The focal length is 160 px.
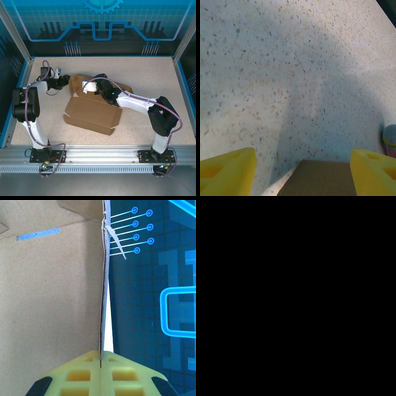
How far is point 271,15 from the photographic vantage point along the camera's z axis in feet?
0.520

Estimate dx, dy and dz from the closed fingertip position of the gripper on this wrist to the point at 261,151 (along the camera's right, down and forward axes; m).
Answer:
(-0.036, 0.015, 0.053)

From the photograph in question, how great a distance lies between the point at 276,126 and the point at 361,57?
22.9 cm

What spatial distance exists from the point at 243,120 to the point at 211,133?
2.6cm

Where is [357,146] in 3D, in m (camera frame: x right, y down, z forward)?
(0.105, 0.086, 0.278)

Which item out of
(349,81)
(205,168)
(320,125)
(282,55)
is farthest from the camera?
(349,81)

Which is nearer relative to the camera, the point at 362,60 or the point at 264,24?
the point at 264,24

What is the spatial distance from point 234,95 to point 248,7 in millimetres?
79

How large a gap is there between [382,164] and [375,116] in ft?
0.985

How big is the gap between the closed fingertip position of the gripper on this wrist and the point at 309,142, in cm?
10.1

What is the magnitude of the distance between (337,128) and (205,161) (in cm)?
19.0

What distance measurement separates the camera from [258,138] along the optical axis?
5.70 inches

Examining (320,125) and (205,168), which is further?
(320,125)

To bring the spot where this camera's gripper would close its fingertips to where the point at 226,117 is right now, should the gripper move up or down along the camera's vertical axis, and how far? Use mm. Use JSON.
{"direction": "up", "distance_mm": 19}

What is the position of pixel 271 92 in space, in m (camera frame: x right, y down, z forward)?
(-0.026, -0.006, 0.156)

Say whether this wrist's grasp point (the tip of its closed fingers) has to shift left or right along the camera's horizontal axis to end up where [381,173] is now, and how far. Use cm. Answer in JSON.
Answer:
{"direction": "right", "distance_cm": 3.1}

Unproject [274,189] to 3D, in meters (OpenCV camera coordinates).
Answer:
(-0.023, 0.089, 0.154)

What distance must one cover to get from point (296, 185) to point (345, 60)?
7.82 inches

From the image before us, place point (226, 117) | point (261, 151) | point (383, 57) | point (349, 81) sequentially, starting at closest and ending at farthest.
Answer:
point (226, 117), point (261, 151), point (349, 81), point (383, 57)

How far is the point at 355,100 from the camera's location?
0.278m

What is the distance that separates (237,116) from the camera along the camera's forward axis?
0.433ft

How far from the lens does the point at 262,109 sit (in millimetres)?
149

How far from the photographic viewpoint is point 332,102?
0.227m

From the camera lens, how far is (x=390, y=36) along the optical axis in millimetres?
437

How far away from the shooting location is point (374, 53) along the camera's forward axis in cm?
34.8

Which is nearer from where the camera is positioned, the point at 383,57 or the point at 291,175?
the point at 291,175

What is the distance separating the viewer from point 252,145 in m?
0.140
